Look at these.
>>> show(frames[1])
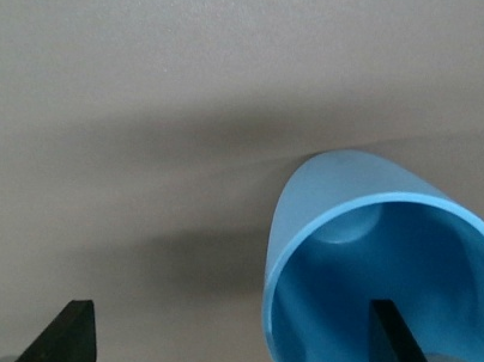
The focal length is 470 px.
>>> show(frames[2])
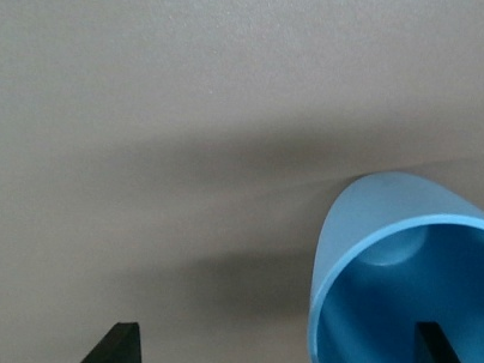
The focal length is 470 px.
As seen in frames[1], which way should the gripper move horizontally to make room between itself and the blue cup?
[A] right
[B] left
[B] left
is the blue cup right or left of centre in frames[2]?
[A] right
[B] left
[A] right
